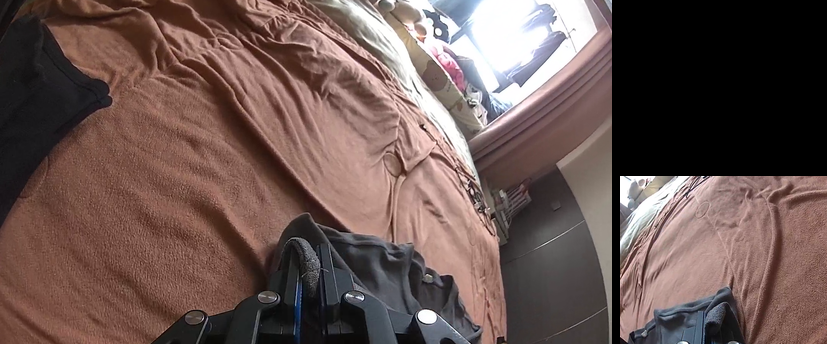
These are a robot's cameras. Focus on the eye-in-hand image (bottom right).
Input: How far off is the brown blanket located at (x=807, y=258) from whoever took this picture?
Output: 6.5 in
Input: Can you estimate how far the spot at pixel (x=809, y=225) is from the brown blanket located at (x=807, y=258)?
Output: 2.0 in
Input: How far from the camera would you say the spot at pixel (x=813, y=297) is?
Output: 5.5 in
